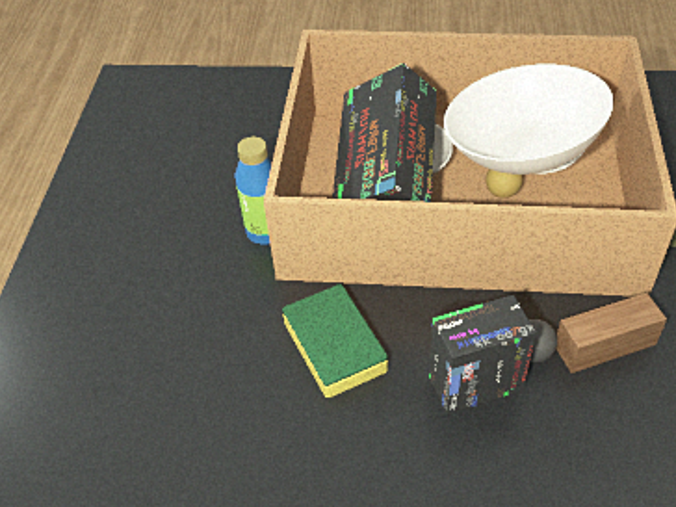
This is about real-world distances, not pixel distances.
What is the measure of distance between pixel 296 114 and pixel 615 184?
388 millimetres

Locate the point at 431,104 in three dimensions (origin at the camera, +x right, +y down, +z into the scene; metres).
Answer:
(0.106, -0.167, 0.917)

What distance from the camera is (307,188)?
3.243 ft

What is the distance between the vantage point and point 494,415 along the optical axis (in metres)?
0.773

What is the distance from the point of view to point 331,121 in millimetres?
1070

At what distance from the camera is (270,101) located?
1.110 metres

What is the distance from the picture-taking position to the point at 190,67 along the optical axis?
1.170 metres

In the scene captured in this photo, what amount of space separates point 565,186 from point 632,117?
10.8 centimetres

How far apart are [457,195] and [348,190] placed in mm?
161

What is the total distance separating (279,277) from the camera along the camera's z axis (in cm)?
89.6

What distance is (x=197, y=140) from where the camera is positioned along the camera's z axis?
1063 mm

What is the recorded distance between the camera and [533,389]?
31.09 inches

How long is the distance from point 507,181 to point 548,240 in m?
0.141

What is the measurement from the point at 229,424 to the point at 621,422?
0.371 meters

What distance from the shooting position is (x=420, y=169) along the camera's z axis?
2.848 feet

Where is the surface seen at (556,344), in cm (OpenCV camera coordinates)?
(21.3, 8.9, 79.1)

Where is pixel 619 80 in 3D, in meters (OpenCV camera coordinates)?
(0.348, -0.213, 1.003)
